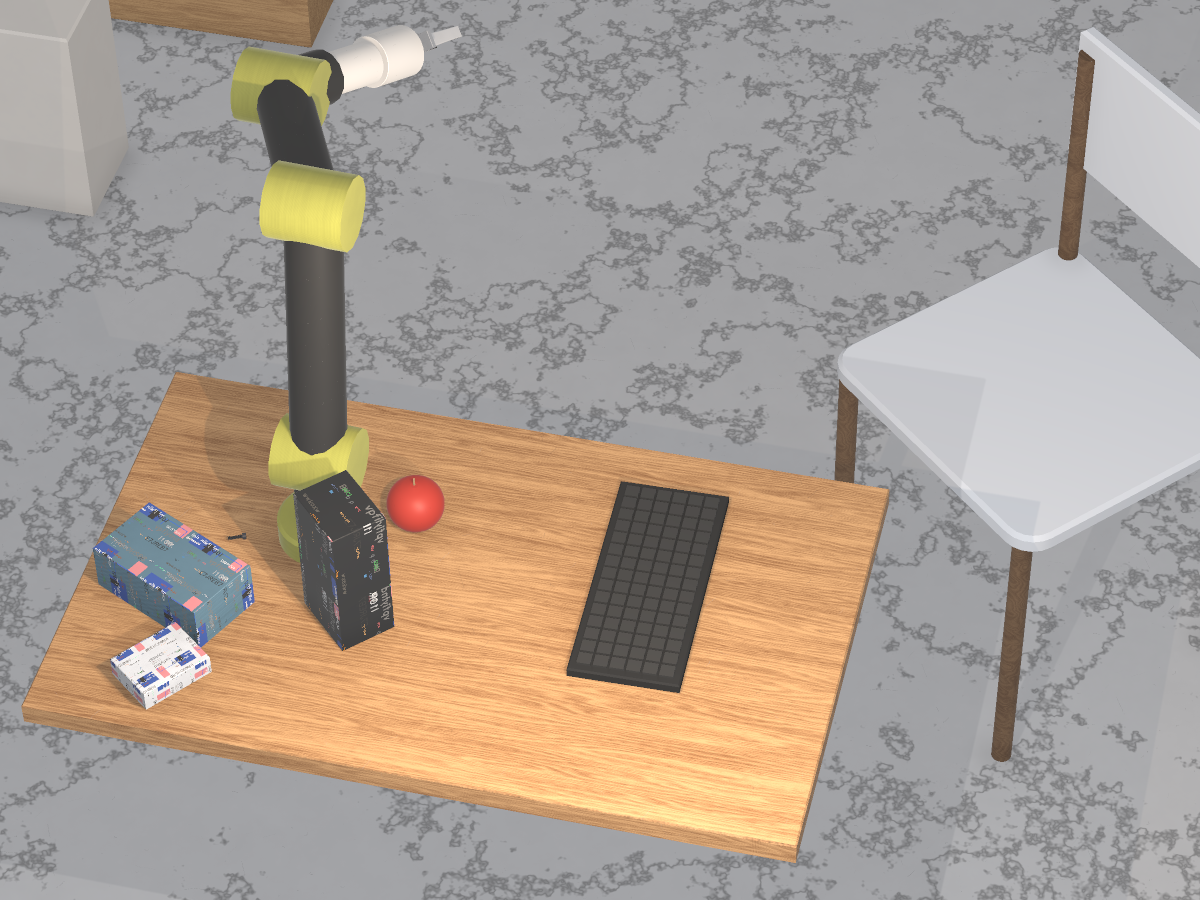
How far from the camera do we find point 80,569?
5368 mm

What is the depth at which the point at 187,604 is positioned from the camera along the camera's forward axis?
4128mm

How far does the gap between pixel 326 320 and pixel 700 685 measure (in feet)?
1.93

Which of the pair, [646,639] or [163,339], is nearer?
[646,639]

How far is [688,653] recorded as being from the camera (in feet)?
13.57

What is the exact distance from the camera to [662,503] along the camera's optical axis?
14.082ft

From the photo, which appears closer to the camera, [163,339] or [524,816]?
[524,816]

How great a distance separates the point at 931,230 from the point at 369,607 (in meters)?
1.97

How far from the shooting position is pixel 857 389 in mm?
4968

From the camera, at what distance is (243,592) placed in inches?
164.73

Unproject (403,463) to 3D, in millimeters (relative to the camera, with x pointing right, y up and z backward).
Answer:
(-234, -16, -4367)

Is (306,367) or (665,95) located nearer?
(306,367)

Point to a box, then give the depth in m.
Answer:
(160, 665), 4.113 m

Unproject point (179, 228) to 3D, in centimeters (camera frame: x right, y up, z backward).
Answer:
(-67.6, 35.6, -588.7)

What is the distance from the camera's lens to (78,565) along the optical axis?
537.4 cm

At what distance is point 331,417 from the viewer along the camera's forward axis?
4.12 m

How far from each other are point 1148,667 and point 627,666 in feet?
4.36

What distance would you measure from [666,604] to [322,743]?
42.8 cm
